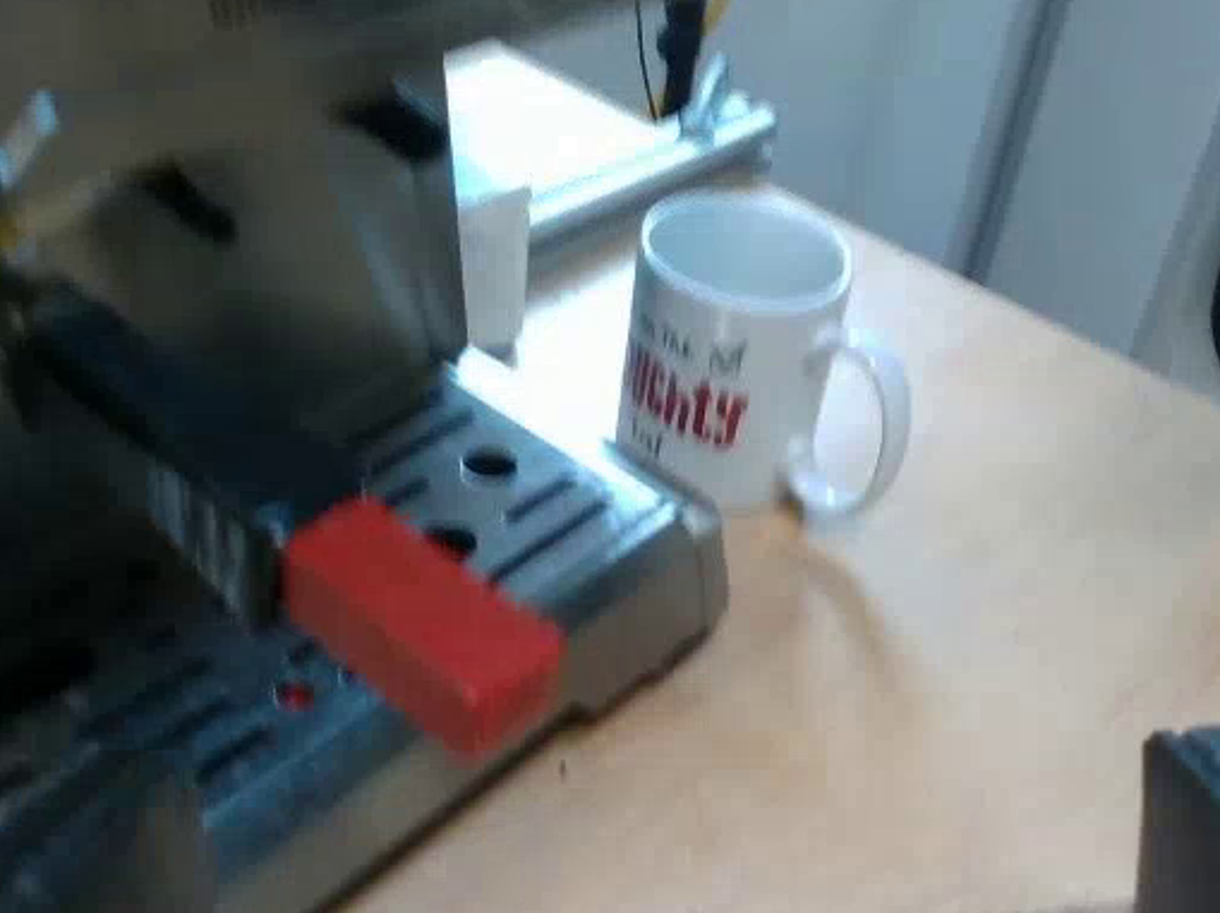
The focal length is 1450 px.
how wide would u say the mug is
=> 0.101 m
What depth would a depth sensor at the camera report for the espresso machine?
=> 0.240 m
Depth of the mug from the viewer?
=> 0.586 m
